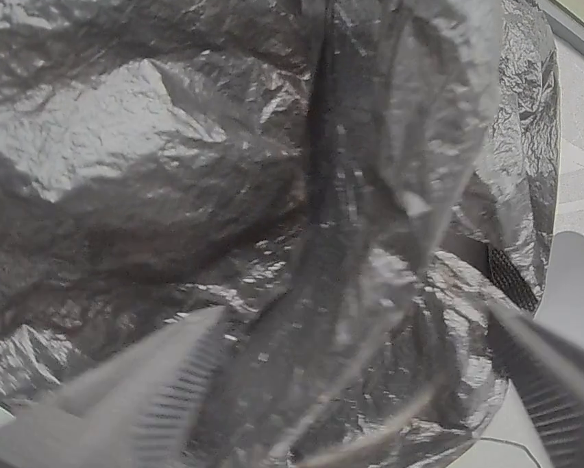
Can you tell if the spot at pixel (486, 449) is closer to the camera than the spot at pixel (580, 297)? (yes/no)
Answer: no
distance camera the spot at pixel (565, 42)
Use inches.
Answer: 29.1
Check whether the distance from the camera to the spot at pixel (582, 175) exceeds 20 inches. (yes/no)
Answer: yes
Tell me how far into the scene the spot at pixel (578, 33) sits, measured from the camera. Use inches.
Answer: 27.8
